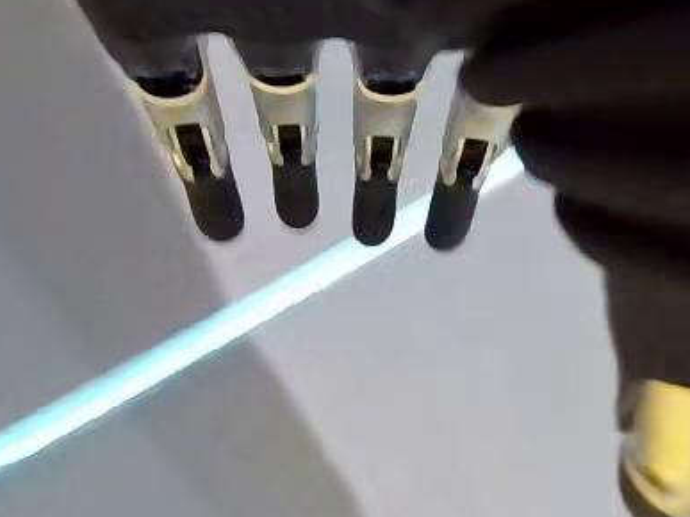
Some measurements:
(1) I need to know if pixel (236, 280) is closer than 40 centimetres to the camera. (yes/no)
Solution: no
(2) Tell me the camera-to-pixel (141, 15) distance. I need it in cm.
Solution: 7.3 centimetres
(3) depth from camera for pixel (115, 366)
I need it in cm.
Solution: 68.7 centimetres
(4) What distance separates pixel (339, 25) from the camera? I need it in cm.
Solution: 7.0 centimetres
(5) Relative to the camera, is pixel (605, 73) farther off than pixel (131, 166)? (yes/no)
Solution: no
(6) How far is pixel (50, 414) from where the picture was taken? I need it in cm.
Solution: 66.8 centimetres
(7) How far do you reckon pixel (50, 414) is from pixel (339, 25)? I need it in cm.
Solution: 73.5 centimetres
